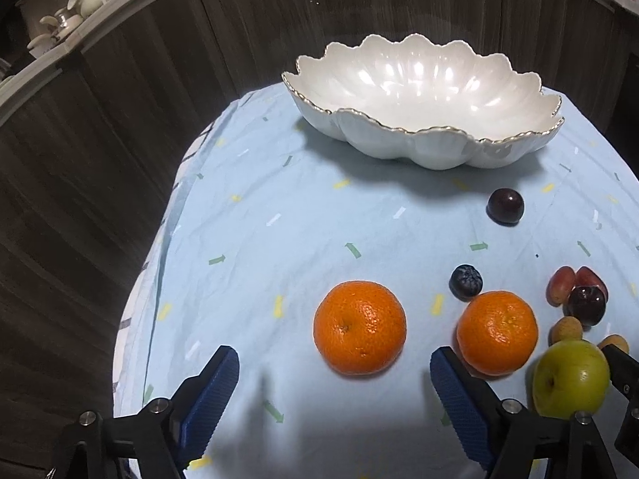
The physical width of the mandarin at pixel (359, 327) comes out to 1.8 inches.
The mandarin at pixel (359, 327) and the white scalloped bowl at pixel (421, 102) differ in depth, and the closer of them is the mandarin.
In the real scene, the white scalloped bowl at pixel (421, 102) and the mandarin at pixel (359, 327) are separated by 11.4 inches, point to point.
